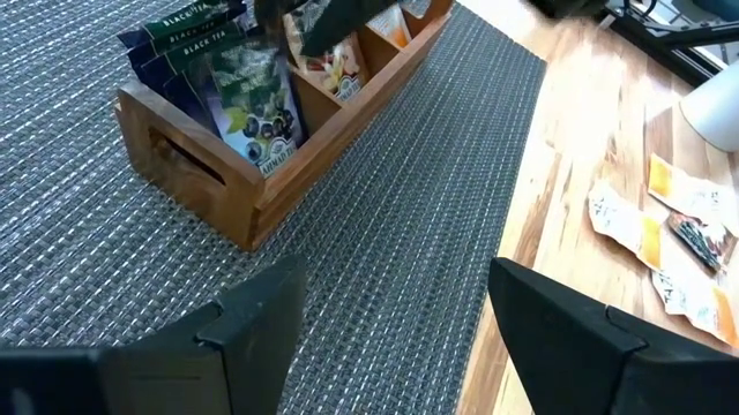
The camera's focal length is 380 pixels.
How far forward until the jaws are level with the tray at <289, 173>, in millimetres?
Around 75 mm
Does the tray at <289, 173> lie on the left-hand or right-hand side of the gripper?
Left
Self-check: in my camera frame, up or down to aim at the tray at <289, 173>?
Up
